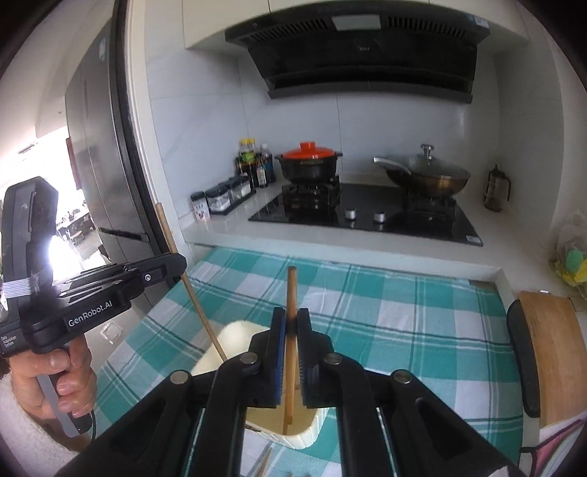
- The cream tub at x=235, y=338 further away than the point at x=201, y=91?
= no
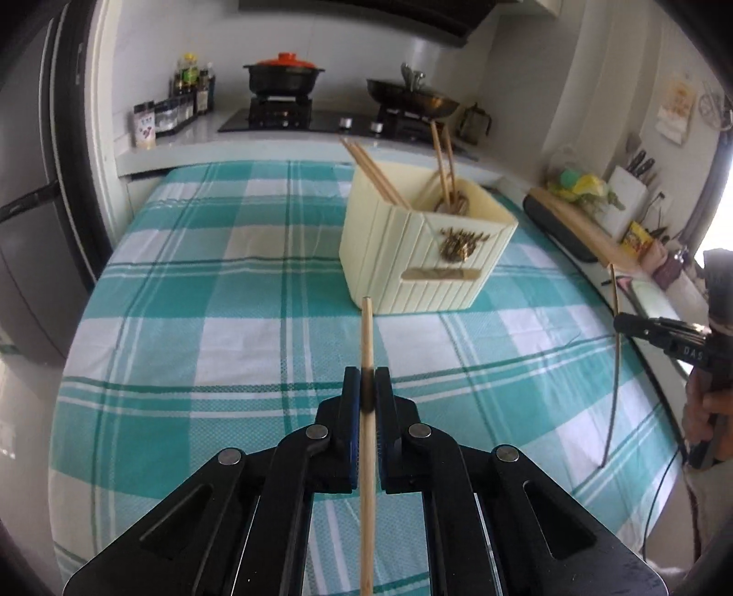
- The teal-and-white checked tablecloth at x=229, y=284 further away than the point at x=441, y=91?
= no
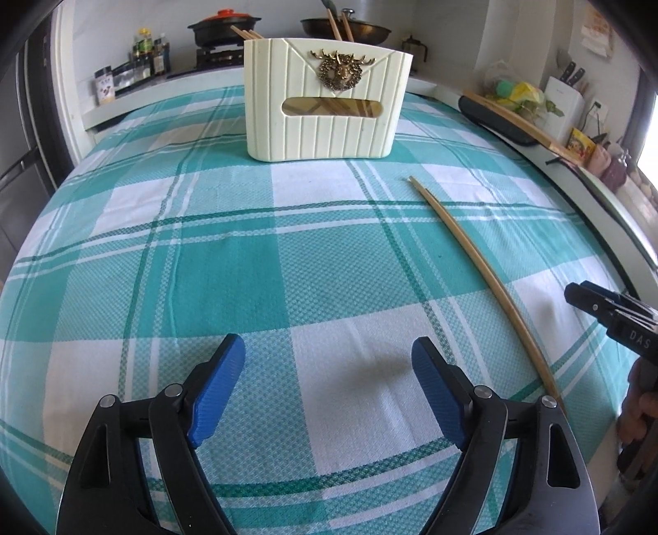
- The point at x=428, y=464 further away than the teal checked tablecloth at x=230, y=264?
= no
